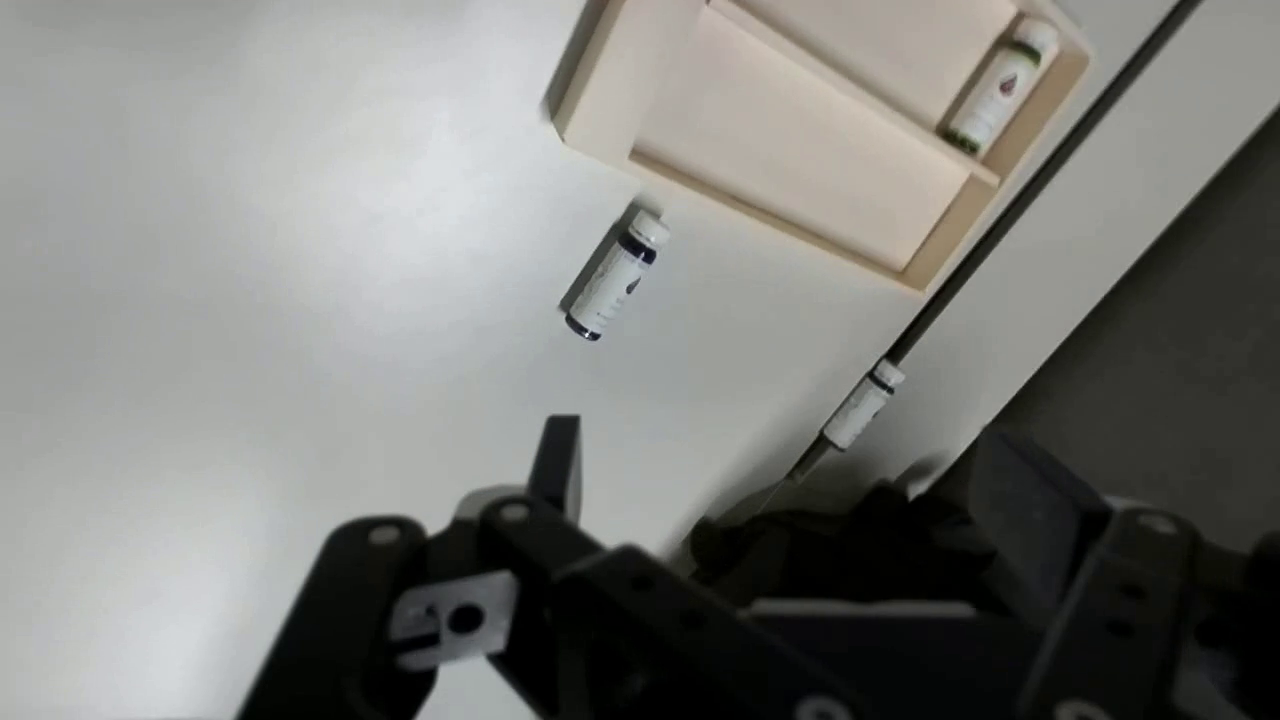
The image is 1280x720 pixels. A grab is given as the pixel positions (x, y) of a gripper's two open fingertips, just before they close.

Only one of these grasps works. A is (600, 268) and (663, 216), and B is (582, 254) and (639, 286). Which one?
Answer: B

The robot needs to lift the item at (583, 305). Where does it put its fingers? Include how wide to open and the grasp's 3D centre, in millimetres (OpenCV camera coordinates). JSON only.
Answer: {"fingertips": [[572, 262], [639, 292]], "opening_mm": 48, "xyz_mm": [-22, -49, 423]}

